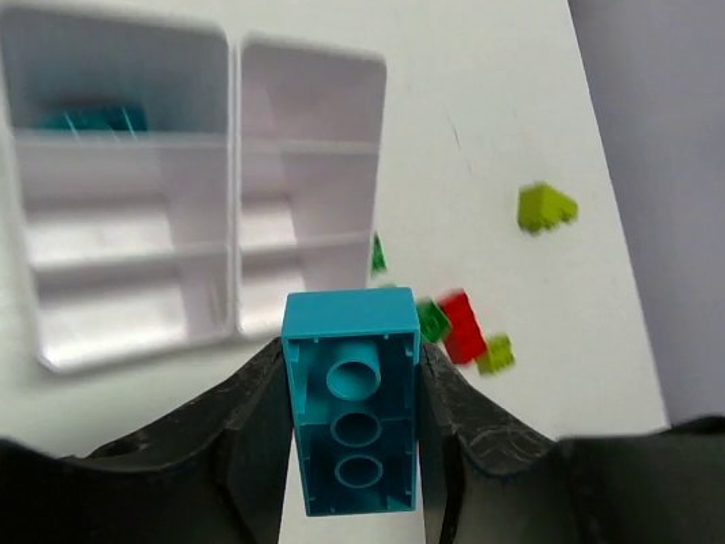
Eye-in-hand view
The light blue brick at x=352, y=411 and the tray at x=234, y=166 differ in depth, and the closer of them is the light blue brick.
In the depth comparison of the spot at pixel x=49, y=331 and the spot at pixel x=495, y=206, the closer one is the spot at pixel x=49, y=331.
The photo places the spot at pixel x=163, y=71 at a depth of 279 mm.
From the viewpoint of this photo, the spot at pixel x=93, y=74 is 269 mm away.
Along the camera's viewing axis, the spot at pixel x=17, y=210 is 227 mm out.
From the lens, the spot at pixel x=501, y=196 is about 566 mm away.
